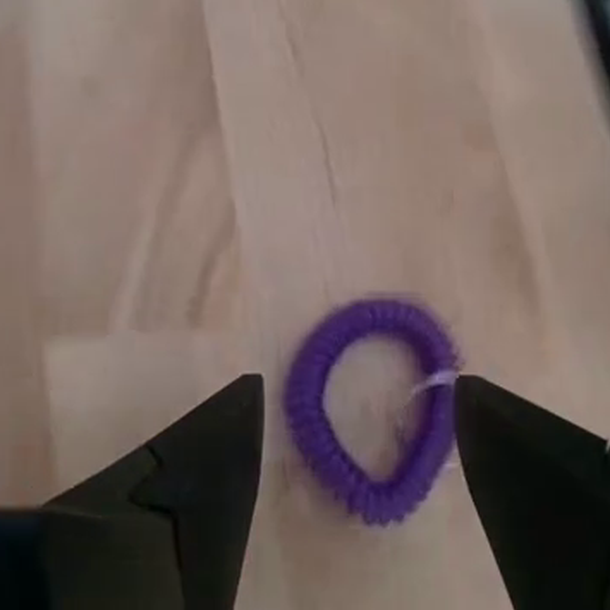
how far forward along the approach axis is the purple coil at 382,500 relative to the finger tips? roughly 1.1 centimetres
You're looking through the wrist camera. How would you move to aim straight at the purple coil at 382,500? right 0.6 centimetres, then down 3.2 centimetres
